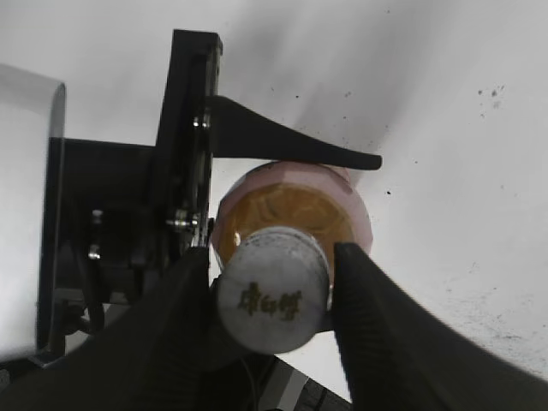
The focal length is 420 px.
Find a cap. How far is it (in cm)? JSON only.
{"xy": [271, 300], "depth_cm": 10.7}
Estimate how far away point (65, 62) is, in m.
0.331
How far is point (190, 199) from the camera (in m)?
0.163
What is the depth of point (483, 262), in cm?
31.6
